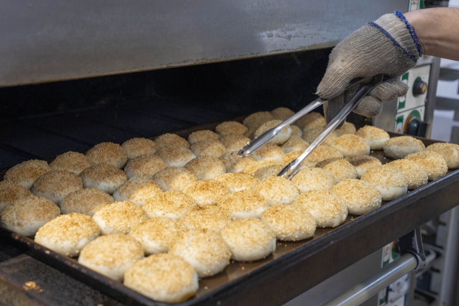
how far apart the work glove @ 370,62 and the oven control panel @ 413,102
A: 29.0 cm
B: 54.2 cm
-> A
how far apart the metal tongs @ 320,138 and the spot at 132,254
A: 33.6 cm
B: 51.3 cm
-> A
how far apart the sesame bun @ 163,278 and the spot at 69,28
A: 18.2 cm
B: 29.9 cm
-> B
